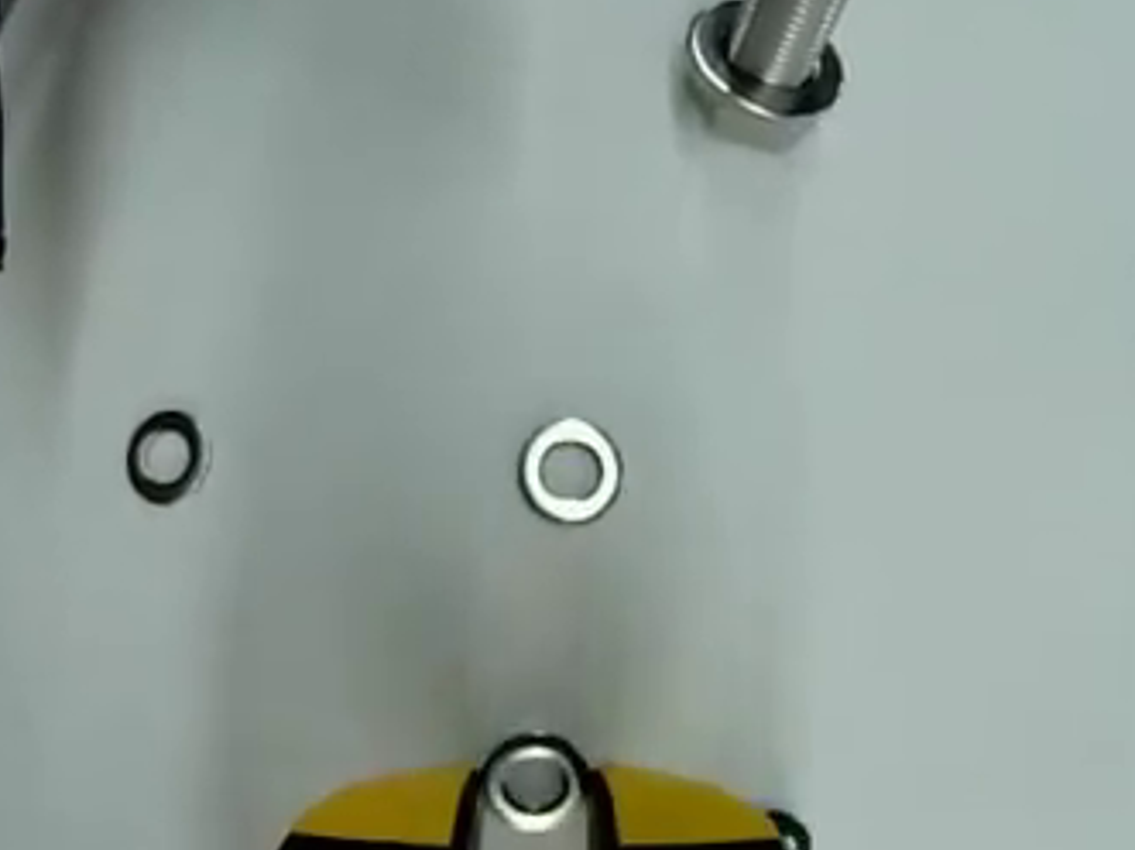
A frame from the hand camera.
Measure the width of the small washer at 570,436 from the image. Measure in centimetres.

1.8 cm

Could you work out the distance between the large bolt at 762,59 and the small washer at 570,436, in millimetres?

89 mm

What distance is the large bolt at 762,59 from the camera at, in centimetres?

12.8 cm

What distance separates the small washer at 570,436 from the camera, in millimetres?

136 mm

